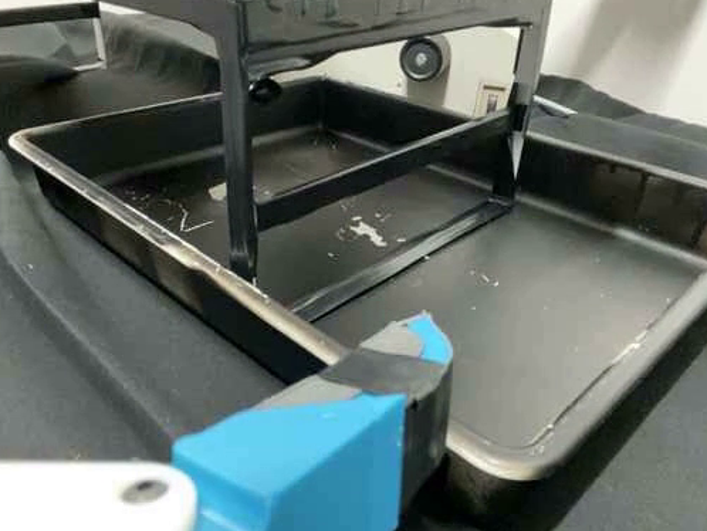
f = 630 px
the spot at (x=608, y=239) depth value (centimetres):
40.1
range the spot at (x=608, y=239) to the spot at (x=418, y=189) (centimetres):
13.0
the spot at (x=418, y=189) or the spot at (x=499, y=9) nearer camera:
spot at (x=499, y=9)
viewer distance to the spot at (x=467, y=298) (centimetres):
33.5
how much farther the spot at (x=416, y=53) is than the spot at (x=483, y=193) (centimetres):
9.2
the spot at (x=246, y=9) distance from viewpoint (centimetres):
21.4
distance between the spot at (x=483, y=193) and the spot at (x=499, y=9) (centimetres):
14.7
